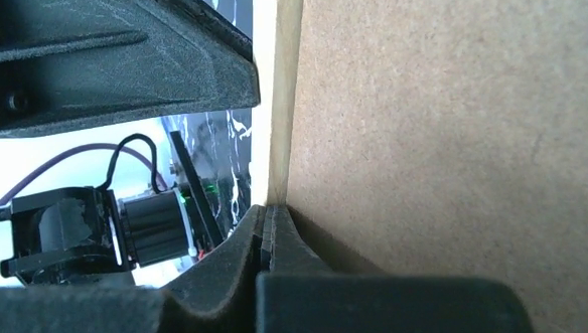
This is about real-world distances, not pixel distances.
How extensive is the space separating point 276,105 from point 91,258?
0.269 meters

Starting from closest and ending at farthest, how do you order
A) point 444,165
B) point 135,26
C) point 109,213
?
point 444,165 → point 135,26 → point 109,213

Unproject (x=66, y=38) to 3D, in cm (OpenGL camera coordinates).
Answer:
(-6.5, 3.6, -12.2)

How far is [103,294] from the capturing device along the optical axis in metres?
0.033

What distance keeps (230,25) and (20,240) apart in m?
0.284

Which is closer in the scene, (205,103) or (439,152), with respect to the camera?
(439,152)

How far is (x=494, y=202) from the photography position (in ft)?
0.217

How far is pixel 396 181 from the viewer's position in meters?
0.088

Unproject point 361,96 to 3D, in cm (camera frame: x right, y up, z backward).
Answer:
(1.4, 1.5, -9.2)

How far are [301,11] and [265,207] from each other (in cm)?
6.2

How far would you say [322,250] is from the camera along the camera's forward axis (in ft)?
0.428

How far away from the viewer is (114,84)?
0.427ft

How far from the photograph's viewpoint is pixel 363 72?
0.295 ft

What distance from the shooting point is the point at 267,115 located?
130mm

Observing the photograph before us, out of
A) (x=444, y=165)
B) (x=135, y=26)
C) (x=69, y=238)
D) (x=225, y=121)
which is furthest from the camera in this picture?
(x=69, y=238)

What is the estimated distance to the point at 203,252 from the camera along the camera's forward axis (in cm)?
39.3

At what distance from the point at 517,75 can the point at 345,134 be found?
1.90 inches

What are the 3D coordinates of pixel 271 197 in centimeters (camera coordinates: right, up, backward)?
(-0.8, -1.0, -14.7)

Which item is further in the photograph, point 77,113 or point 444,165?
point 77,113

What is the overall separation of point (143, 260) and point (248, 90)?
288mm

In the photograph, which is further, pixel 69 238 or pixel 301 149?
pixel 69 238

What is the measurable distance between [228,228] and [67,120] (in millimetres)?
187

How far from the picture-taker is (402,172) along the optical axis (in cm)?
8.6
